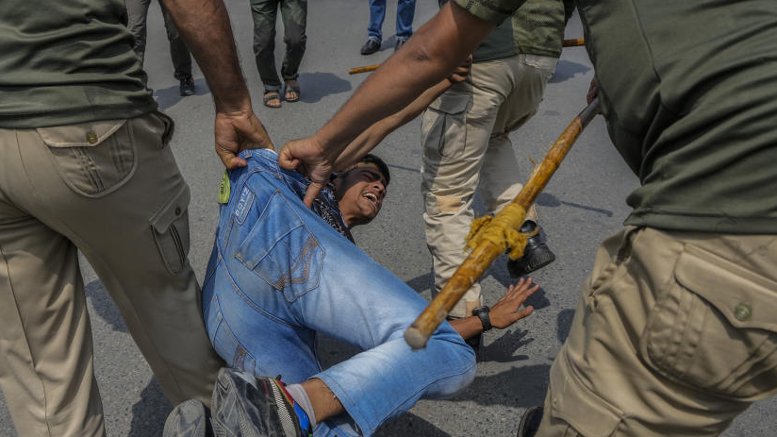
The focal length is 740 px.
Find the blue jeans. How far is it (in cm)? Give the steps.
Position in the image: (327, 297)
Edge pixels: (228, 176), (395, 416)
Span in the image = sqrt((395 - 228)^2 + (416 - 176)^2) = 292 px
Physical span ≈ 53.5 cm
Depth = focal length * physical span / span in the image = 740 * 53.5 / 292 = 135.6 cm
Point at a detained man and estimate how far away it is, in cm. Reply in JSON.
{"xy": [279, 346], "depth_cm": 139.1}
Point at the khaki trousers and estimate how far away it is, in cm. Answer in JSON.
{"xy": [43, 293], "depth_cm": 120.6}
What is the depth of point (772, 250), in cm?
84.4
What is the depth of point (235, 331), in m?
1.371
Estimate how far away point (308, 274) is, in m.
1.328
